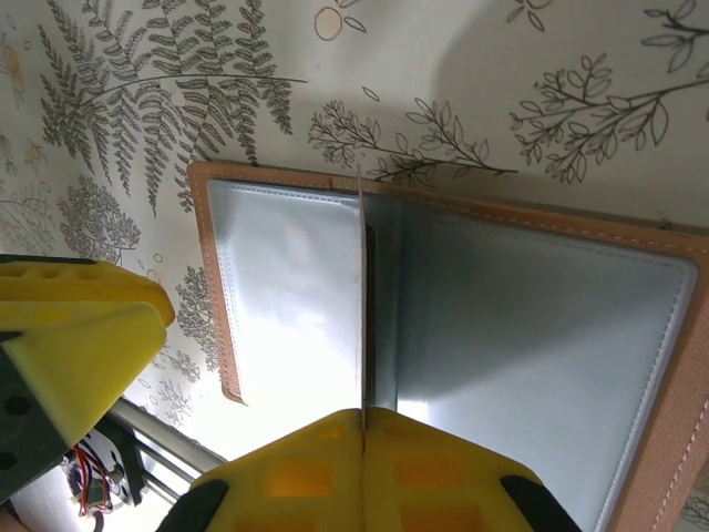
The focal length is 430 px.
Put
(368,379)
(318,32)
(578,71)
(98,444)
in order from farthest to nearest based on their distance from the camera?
1. (98,444)
2. (368,379)
3. (318,32)
4. (578,71)

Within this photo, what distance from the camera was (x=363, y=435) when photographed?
0.252 feet

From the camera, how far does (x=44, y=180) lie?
226mm

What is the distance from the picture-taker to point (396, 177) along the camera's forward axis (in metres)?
0.12

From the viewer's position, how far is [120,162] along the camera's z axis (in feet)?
0.60

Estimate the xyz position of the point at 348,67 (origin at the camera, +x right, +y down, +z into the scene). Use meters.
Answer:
(-0.002, -0.052, 0.114)

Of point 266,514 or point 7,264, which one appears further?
point 7,264

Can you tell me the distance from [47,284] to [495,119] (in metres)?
0.15

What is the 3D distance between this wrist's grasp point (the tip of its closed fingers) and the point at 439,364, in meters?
0.04

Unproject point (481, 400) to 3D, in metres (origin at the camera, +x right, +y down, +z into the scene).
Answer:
(0.035, 0.039, 0.124)

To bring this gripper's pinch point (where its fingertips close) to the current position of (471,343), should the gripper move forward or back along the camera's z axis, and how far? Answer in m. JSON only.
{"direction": "forward", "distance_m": 0.026}

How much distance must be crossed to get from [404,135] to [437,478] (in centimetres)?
8.0

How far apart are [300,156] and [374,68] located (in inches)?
1.41

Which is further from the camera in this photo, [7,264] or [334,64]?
[7,264]

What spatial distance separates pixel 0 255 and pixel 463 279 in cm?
16.4

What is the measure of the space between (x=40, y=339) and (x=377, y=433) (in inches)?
3.59

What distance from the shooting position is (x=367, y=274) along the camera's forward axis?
0.12 metres

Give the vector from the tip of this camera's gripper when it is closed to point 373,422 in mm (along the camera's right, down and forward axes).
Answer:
(2, -6, -11)

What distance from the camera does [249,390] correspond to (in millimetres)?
190

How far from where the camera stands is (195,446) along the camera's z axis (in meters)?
0.25

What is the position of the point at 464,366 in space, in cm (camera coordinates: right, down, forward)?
(3.0, 2.9, 12.3)

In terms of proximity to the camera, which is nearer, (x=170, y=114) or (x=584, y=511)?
(x=584, y=511)

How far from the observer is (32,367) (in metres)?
0.11

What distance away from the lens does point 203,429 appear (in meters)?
0.23

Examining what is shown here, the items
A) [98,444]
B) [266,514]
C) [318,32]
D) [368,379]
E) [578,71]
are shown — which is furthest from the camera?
[98,444]

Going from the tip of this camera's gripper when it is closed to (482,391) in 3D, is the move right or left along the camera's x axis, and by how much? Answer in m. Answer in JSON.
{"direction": "right", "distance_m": 0.034}

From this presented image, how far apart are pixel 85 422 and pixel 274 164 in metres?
0.09
